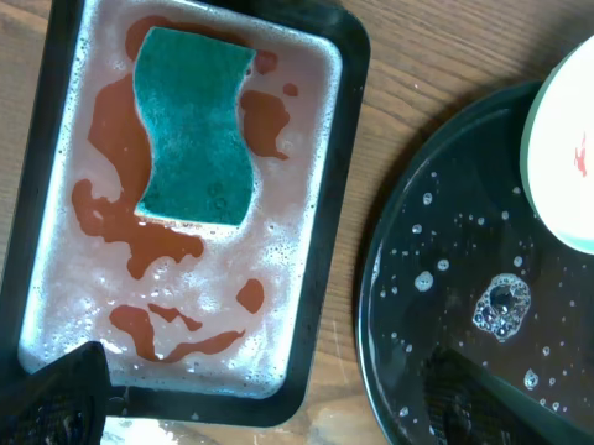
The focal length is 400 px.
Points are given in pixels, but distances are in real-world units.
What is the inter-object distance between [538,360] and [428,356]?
10.6 centimetres

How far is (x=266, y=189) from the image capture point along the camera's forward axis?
0.920ft

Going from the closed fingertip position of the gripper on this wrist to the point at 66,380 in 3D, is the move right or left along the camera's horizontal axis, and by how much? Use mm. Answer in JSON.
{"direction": "left", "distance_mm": 36}

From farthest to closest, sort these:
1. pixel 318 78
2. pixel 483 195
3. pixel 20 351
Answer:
pixel 483 195 → pixel 318 78 → pixel 20 351

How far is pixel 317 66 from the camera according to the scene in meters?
0.287

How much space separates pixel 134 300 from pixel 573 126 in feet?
1.189

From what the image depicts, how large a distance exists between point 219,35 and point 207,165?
0.089 metres

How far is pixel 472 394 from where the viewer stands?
0.254ft

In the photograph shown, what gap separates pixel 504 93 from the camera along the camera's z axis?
1.070ft

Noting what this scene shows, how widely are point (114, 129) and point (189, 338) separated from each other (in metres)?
0.147

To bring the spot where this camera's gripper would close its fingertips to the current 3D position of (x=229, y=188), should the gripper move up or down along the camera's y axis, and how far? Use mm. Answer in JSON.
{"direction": "up", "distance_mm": 57}

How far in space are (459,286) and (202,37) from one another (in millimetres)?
267

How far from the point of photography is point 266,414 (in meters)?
0.277

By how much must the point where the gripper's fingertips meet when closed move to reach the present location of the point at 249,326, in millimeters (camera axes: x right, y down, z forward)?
(-26, 40, 187)

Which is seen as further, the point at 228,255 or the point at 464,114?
the point at 464,114

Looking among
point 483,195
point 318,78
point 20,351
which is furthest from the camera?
point 483,195

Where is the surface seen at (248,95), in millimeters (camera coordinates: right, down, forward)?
(-34, -87, 273)

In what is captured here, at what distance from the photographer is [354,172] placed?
30.5cm

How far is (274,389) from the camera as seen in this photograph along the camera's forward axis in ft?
0.945

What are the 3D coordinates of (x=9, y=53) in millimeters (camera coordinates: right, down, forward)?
(-179, -105, 234)

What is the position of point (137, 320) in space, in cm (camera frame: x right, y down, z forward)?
(-10.6, 6.5, 25.9)

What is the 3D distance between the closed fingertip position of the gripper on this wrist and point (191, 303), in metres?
0.187

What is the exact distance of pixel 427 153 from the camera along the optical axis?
1.024ft

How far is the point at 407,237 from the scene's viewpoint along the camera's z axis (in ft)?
1.029

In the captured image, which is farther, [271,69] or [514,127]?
[514,127]

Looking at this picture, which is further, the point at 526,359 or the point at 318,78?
the point at 526,359

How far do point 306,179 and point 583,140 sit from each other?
9.27 inches
